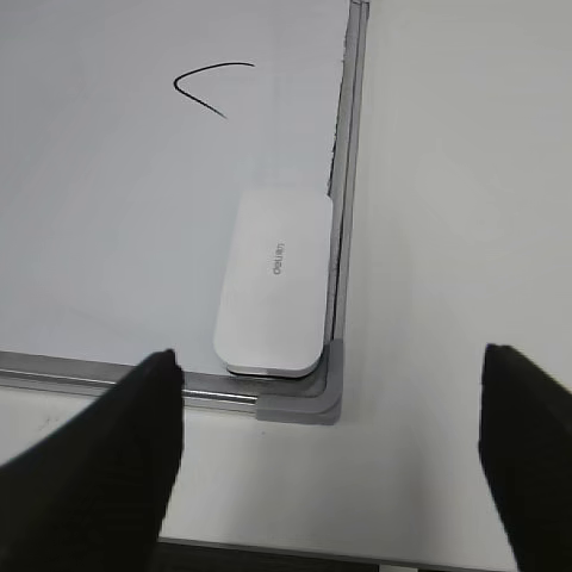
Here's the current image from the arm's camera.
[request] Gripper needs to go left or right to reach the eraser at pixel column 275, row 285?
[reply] I'm going with left.
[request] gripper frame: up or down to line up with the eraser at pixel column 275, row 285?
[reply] It's down in the gripper's frame.
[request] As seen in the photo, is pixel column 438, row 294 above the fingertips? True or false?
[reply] True.
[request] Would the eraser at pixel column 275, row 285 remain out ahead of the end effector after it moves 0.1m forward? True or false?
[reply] true
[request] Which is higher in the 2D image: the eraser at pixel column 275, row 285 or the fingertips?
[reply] In the 2D image, the eraser at pixel column 275, row 285 appears higher than the fingertips.
